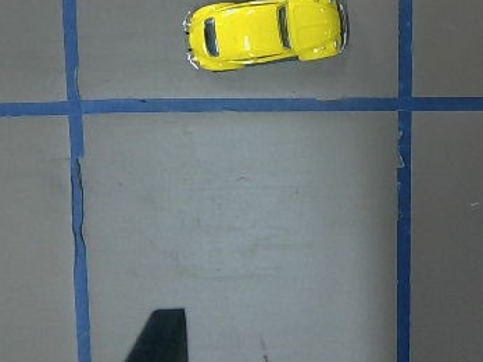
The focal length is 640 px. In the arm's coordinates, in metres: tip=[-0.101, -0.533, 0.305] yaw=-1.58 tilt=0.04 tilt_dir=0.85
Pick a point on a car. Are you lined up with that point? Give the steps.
Car: pixel (304, 28)
Where the gripper would land: (358, 138)
Gap right in the image ≈ -0.037 m
Gap up in the image ≈ 0.080 m
Image right, in the arm's axes = (cos(yaw), sin(yaw)) = (cos(-1.58), sin(-1.58)) = (-0.009, -1.000)
Image up, in the arm's axes = (-sin(yaw), cos(yaw)) = (1.000, -0.009)
Move = gap right · image right + gap up · image up = -0.037 · (-0.009, -1.000) + 0.080 · (1.000, -0.009) = (0.080, 0.036) m
Target = tip + move = (-0.101, -0.533) + (0.080, 0.036) = (-0.021, -0.497) m
Distance to move = √(0.080² + 0.036²) = 0.088 m
Lined up (within 0.02 m)? 0.088 ≥ 0.02, so no
